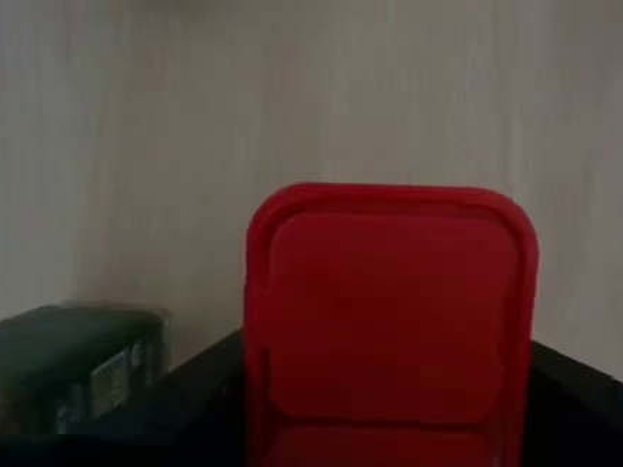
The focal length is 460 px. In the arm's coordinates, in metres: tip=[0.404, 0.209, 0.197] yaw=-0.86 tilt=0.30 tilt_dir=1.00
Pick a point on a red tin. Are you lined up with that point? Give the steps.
Red tin: pixel (389, 306)
Where the gripper would land: (374, 342)
Error right in the image ≈ 0.002 m
Error up in the image ≈ 0.015 m
Image right, in the arm's axes = (cos(yaw), sin(yaw)) = (cos(-0.86), sin(-0.86)) = (0.652, -0.758)
Image up, in the arm's axes = (-sin(yaw), cos(yaw)) = (0.758, 0.652)
Move = error right × image right + error up × image up = 0.002 × (0.652, -0.758) + 0.015 × (0.758, 0.652) = (0.013, 0.008) m
Target = tip + move = (0.404, 0.209) + (0.013, 0.008) = (0.417, 0.217) m
Distance to move = √(0.013² + 0.008²) = 0.015 m
Lined up (within 0.02 m)? 0.015 < 0.02, so yes
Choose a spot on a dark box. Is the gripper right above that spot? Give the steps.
Dark box: pixel (45, 363)
Where the gripper would land: (374, 342)
Error right in the image ≈ -0.068 m
Error up in the image ≈ -0.001 m
Image right, in the arm's axes = (cos(yaw), sin(yaw)) = (cos(-0.86), sin(-0.86)) = (0.652, -0.758)
Image up, in the arm's axes = (-sin(yaw), cos(yaw)) = (0.758, 0.652)
Move = error right × image right + error up × image up = -0.068 × (0.652, -0.758) + (-0.001) × (0.758, 0.652) = (-0.045, 0.051) m
Target = tip + move = (0.404, 0.209) + (-0.045, 0.051) = (0.359, 0.260) m
Distance to move = √((-0.045)² + 0.051²) = 0.068 m
Lined up (within 0.02 m)? 0.068 ≥ 0.02, so no
